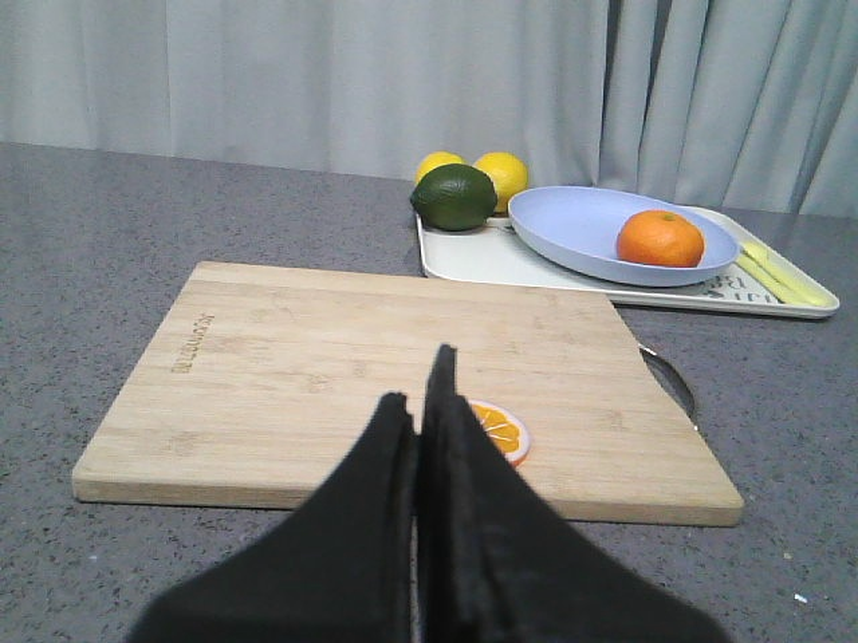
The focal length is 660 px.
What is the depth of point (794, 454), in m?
0.406
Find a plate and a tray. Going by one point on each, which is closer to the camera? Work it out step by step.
Plate: pixel (570, 224), depth ~ 73.7 cm
Tray: pixel (487, 255), depth ~ 63.7 cm
Compare the depths: 63.7 < 73.7
Closer: tray
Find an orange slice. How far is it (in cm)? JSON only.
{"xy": [507, 432], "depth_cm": 36.1}
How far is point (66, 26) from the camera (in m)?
0.727
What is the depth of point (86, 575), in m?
0.276
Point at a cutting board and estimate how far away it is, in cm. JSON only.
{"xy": [258, 382], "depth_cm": 38.3}
